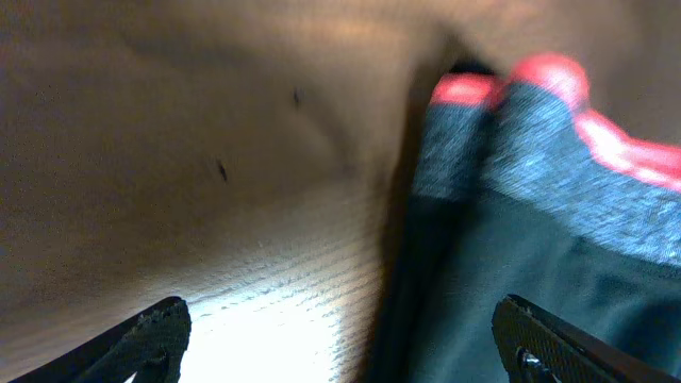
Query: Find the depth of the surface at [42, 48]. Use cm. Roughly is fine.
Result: 10cm
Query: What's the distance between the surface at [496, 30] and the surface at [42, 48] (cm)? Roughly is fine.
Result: 19cm
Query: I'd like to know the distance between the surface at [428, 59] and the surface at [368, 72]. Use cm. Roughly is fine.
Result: 3cm
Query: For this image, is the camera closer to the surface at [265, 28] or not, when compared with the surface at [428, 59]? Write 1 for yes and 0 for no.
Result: 1
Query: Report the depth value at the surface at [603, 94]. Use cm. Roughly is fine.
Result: 21cm
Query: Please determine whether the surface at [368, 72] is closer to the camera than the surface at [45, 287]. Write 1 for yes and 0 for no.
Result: 0
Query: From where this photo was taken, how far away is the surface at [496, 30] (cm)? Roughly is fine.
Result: 17cm
